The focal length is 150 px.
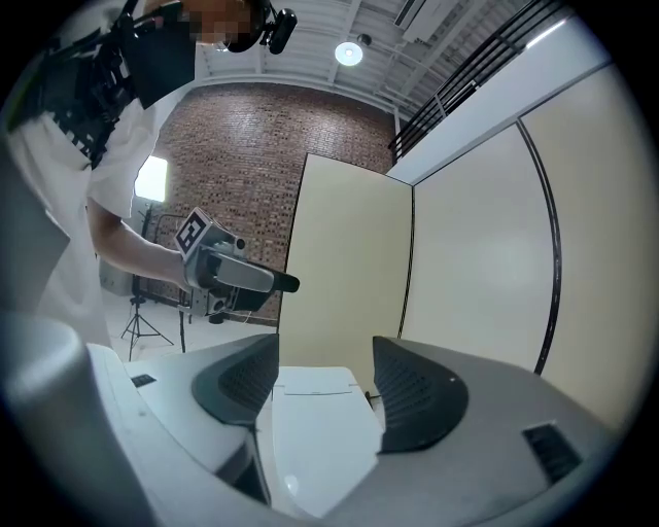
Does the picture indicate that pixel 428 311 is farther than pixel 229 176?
No

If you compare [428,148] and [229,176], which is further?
[229,176]

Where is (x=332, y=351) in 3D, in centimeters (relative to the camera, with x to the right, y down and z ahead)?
(3.7, 58.2, 92.1)

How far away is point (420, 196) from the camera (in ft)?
3.29

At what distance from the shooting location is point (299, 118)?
2447 mm

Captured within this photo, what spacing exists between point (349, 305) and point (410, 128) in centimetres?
337.1

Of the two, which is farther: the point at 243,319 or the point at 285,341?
the point at 243,319

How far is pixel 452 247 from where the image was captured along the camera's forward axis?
0.73m

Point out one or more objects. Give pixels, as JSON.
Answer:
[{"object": "lid", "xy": [315, 433]}]

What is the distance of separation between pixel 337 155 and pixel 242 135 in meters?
1.85

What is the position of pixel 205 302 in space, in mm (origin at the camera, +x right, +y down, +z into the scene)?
(-171, 57, 183)

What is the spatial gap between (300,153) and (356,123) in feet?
5.27

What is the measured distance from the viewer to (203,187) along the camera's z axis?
6.790 feet

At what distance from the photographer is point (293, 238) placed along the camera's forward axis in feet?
2.94

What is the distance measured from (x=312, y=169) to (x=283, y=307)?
0.89 m

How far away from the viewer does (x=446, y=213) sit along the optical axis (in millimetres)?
777

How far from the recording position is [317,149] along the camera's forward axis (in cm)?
249.4

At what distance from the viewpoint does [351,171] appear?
987mm
